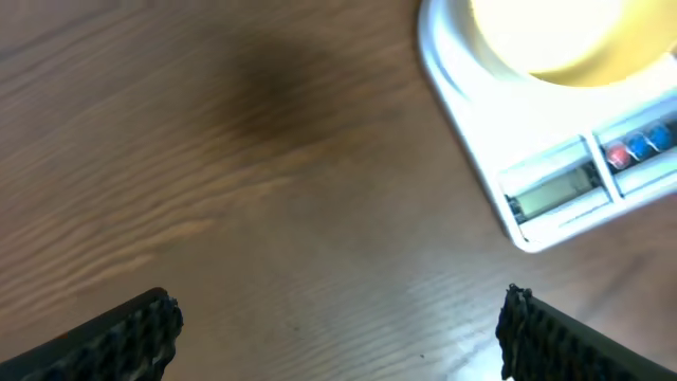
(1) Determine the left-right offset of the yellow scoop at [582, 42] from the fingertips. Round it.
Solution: Right by 6 inches
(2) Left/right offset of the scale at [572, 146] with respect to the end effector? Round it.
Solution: Right by 6 inches
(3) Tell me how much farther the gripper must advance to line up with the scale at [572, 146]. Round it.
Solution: 6 inches
